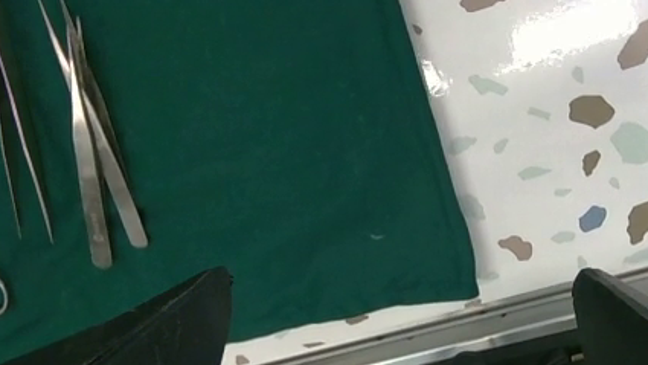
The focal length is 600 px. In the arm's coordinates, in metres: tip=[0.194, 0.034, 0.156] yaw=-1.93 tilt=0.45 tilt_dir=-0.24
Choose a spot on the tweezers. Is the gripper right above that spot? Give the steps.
Tweezers: pixel (6, 86)
Spot straight below the gripper: (422, 119)
Gap right in the picture ≈ -0.198 m
Gap up in the picture ≈ 0.014 m
Picture right, in the arm's axes = (cos(yaw), sin(yaw)) = (cos(-1.93), sin(-1.93)) = (-0.352, -0.936)
Picture up, in the arm's axes = (-sin(yaw), cos(yaw)) = (0.936, -0.352)
Move = gap right × picture right + gap up × picture up = -0.198 × (-0.352, -0.936) + 0.014 × (0.936, -0.352) = (0.083, 0.180) m
Goal = tip + move = (0.194, 0.034) + (0.083, 0.180) = (0.277, 0.214) m
Distance to move = √(0.083² + 0.180²) = 0.198 m
Lined up (within 0.02 m)? 0.198 ≥ 0.02, so no
